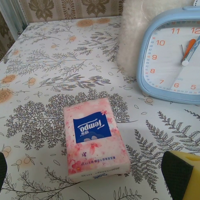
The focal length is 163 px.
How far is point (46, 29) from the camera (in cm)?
37.3
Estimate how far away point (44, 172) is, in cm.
16.2
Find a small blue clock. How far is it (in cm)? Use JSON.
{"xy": [179, 58], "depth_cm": 16.3}
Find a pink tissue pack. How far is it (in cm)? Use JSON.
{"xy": [93, 139], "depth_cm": 14.6}
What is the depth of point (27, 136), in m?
0.192
